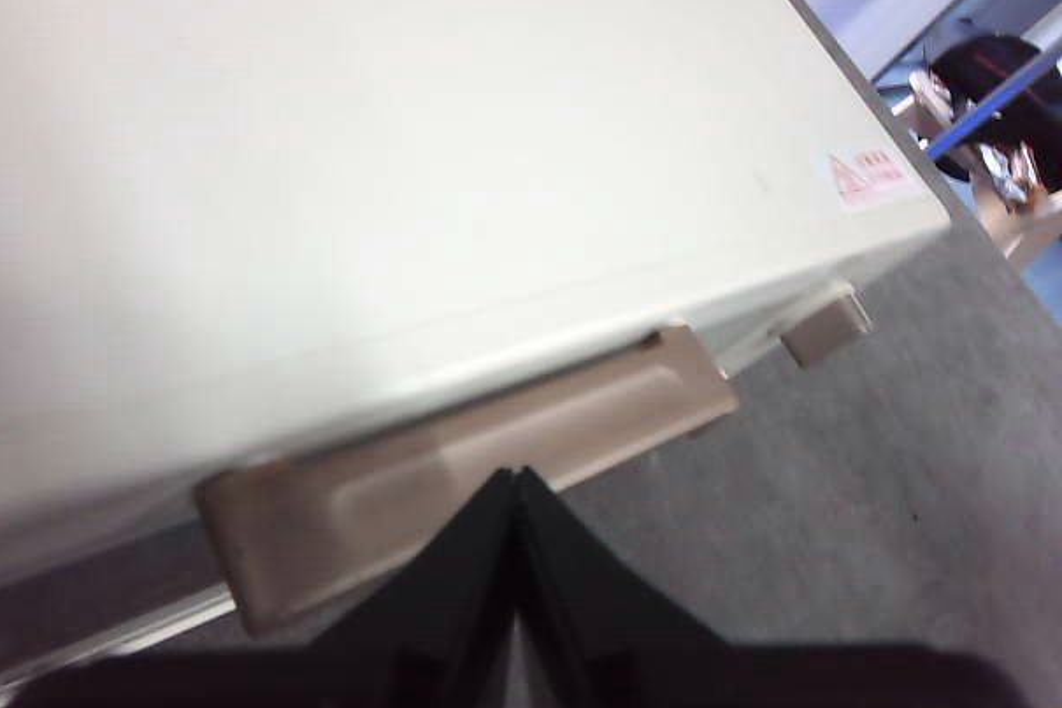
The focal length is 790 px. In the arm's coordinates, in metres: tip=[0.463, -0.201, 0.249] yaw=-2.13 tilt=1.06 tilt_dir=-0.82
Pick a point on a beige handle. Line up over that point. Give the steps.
Beige handle: at (467, 473)
Spot straight below the gripper: (458, 579)
Error right in the picture ≈ 0.006 m
Error up in the picture ≈ 0.028 m
Picture right, in the arm's axes = (cos(yaw), sin(yaw)) = (cos(-2.13), sin(-2.13)) = (-0.531, -0.848)
Picture up, in the arm's axes = (-sin(yaw), cos(yaw)) = (0.848, -0.531)
Move = error right * picture right + error up * picture up = 0.006 * (-0.531, -0.848) + 0.028 * (0.848, -0.531) = (0.021, -0.020) m
Target = tip + move = (0.463, -0.201) + (0.021, -0.020) = (0.484, -0.221) m
Distance to move = sqrt(0.021^2 + (-0.020)^2) = 0.029 m
Lined up before moving (within 0.02 m)? 0.029 >= 0.02, so no
